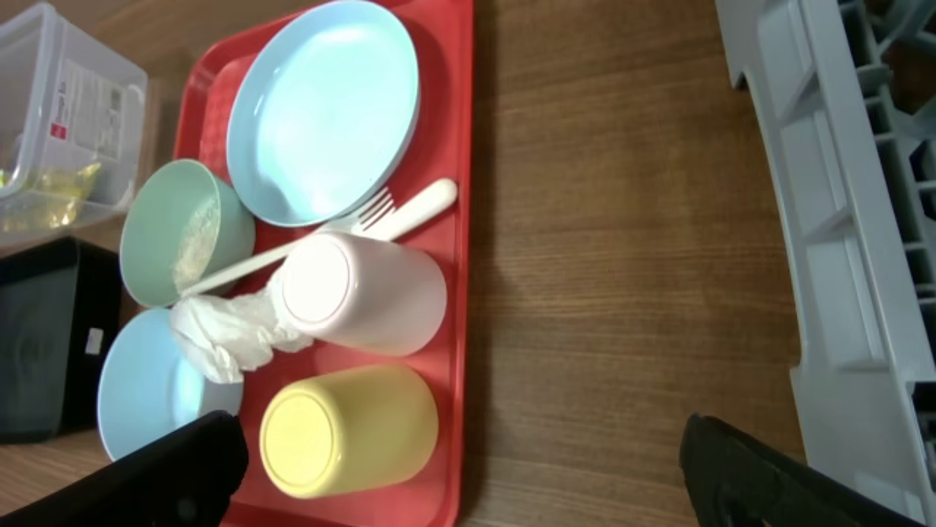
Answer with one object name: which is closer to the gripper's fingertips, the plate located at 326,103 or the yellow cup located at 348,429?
The yellow cup
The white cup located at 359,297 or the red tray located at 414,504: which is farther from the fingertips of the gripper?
The red tray
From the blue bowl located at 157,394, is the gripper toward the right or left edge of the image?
Right
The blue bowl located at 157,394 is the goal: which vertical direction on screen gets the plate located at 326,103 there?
Down
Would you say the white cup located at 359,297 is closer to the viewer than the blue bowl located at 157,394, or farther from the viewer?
Closer
